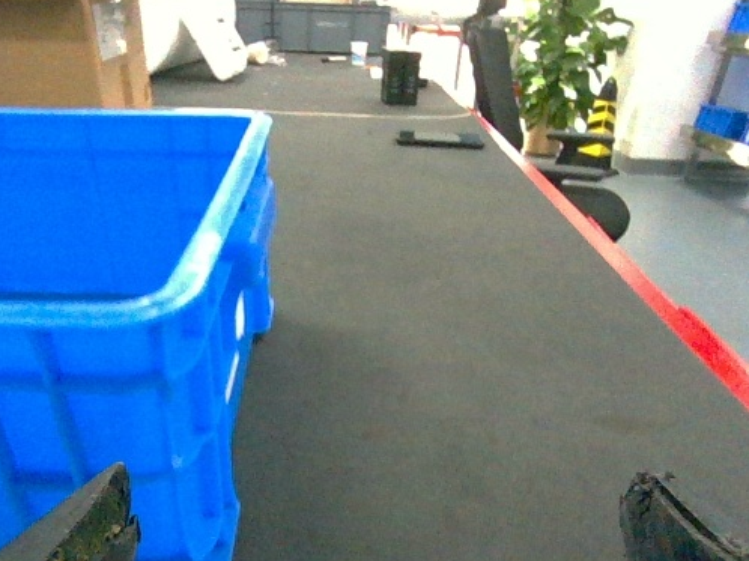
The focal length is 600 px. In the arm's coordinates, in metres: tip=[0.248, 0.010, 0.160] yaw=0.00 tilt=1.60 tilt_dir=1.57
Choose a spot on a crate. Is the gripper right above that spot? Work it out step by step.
Crate: at (14, 372)
Where the gripper would land: below the image
Error right in the image ≈ -0.121 m
Error up in the image ≈ 0.104 m
Image right, in the arm's axes = (cos(yaw), sin(yaw)) = (cos(0.00), sin(0.00)) = (1.000, 0.000)
Image up, in the arm's axes = (-sin(yaw), cos(yaw)) = (0.000, 1.000)
Move = error right × image right + error up × image up = -0.121 × (1.000, 0.000) + 0.104 × (0.000, 1.000) = (-0.121, 0.104) m
New position = tip + move = (0.248, 0.010) + (-0.121, 0.104) = (0.127, 0.114) m
Length of the move = √((-0.121)² + 0.104²) = 0.160 m
Lined up (within 0.02 m)? 0.160 ≥ 0.02, so no
